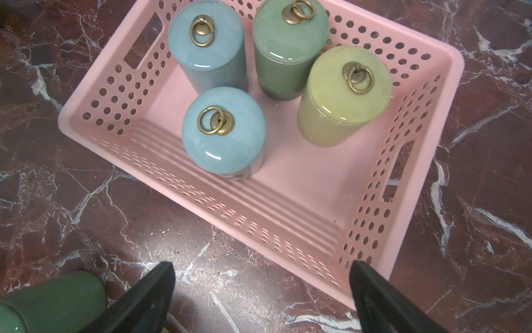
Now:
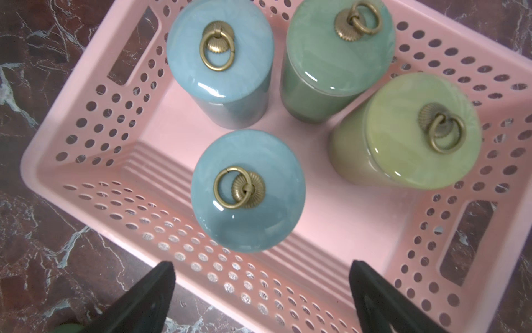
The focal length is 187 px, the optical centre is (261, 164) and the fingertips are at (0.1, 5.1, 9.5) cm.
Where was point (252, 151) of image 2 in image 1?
[225, 97]
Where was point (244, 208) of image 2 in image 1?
[218, 134]
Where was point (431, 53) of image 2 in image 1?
[362, 38]
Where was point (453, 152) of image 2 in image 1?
[368, 92]
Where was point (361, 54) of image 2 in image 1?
[303, 34]
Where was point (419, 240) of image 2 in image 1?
[370, 185]
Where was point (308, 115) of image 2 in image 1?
[277, 91]
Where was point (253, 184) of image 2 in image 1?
[225, 117]
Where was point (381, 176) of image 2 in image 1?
[326, 121]
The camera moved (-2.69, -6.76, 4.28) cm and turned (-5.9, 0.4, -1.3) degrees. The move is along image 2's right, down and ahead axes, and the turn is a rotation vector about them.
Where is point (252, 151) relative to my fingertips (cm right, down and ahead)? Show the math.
In image 1: (225, 97)
Lens distortion: small, but non-square pixels can throw off triangulation
Estimated depth: about 12.5 cm
Right of the camera = (x - centre x) * depth / focal length = (252 - 261) * 12.5 / 187 = -0.6 cm
Down from the camera = (y - centre y) * depth / focal length = (151 - 164) * 12.5 / 187 = -0.9 cm
From the fingertips = (right, down, depth) - fingertips = (-0.6, -0.9, 12.5) - (0.1, 5.1, 9.5) = (-0.7, -6.0, 3.0) cm
Would the fingertips close on that exact spot? no
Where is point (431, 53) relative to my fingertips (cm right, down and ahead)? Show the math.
In image 1: (362, 38)
Lens distortion: small
With the camera's turn undone = (362, 38) rotated by (5.9, -0.4, 1.3) degrees = (372, 11)
Shift in x = 372 - 431 = -59 px
Pixels from centre = 372 - 261 = 111 px
Depth = (focal length * move right - pixels from centre * move ahead) / shift = (187 * (-2.69) - 111 * 4.28) / (-59) = (-503.03 - 475.08) / (-59) = -978.11 / (-59) = 16.6 cm
Right of the camera: about 15.2 cm
Down from the camera: about -9.1 cm
From the fingertips = (right, down, depth) - fingertips = (15.2, -9.1, 16.6) - (0.1, 5.1, 9.5) = (15.1, -14.2, 7.1) cm
Would the fingertips close on that exact spot? no
